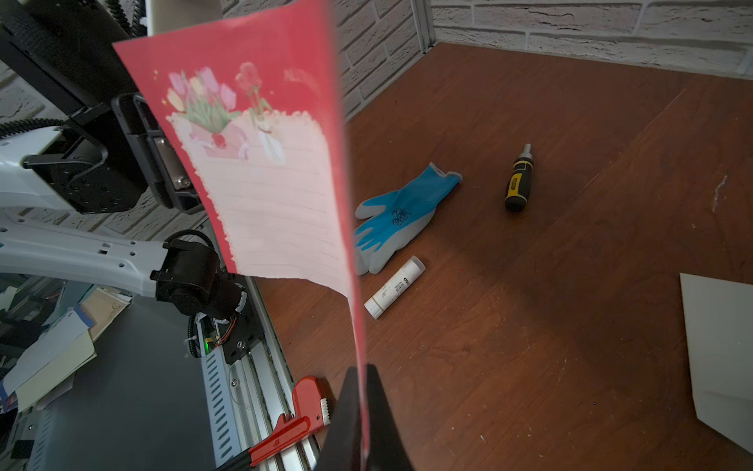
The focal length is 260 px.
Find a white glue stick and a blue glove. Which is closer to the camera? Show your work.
White glue stick: at (411, 270), depth ≈ 36.6 cm
Blue glove: at (401, 211), depth ≈ 44.3 cm
Depths: 36.6 < 44.3
Closer to the camera: white glue stick
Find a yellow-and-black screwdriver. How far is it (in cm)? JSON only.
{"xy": [519, 188], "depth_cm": 36.1}
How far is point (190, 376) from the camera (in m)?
0.449
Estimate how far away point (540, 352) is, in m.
0.281
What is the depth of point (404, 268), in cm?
37.1
